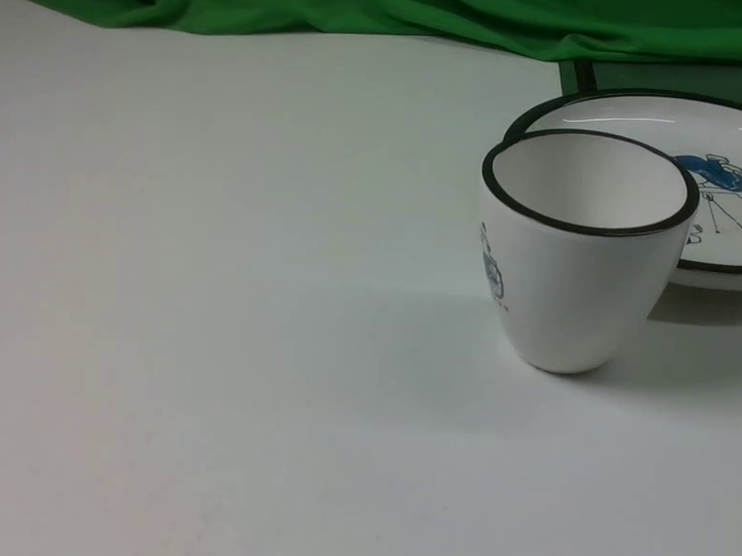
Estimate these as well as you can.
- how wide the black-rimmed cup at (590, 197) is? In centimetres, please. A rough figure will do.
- ~7 centimetres.
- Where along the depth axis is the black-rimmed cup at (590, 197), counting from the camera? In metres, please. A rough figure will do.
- ~0.34 metres.
